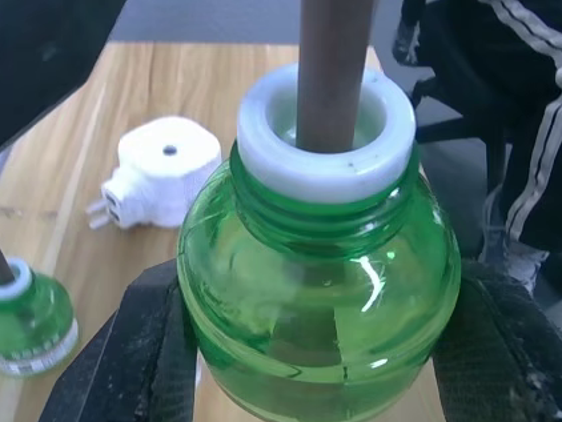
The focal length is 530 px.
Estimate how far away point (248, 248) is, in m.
0.07
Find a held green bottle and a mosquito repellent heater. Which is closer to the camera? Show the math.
Held green bottle: pixel (318, 300), depth ≈ 6.8 cm
Mosquito repellent heater: pixel (159, 175), depth ≈ 29.1 cm
Depths: 6.8 < 29.1
Closer to the camera: held green bottle
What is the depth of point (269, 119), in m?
0.06
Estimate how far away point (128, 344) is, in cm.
6.7
